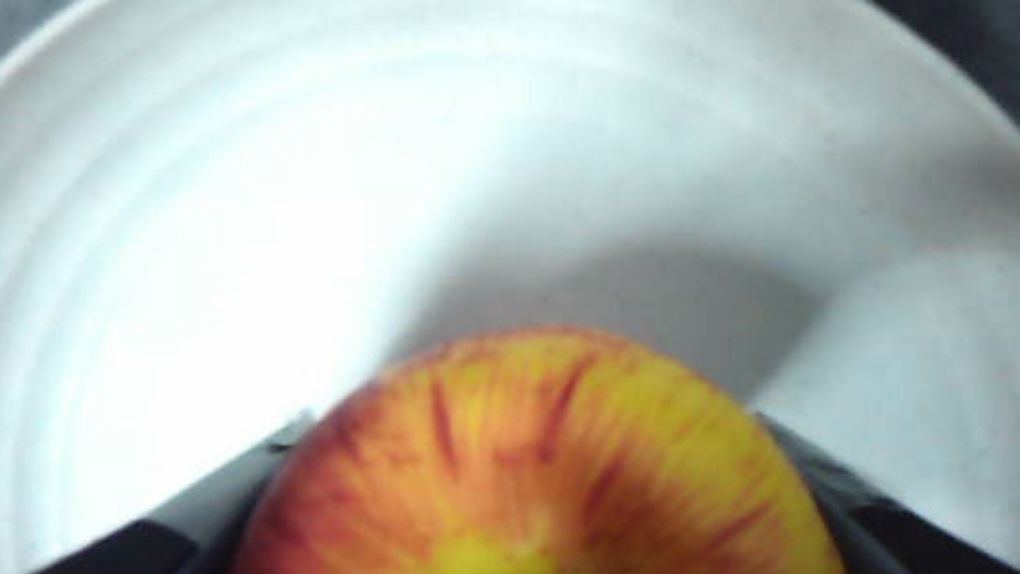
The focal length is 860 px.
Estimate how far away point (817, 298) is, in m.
0.141
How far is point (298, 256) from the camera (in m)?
0.147
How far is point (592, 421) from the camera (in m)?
0.086
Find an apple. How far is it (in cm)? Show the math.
Pixel: (536, 526)
Opposite edges: (244, 532), (828, 532)
Size in pixels = 828 - 244 = 584 px
Physical size ≈ 6.2 cm
Depth = focal length * physical size / size in pixels = 860 * 6.2 / 584 = 9.1 cm
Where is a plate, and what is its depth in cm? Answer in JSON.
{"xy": [385, 181], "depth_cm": 14.5}
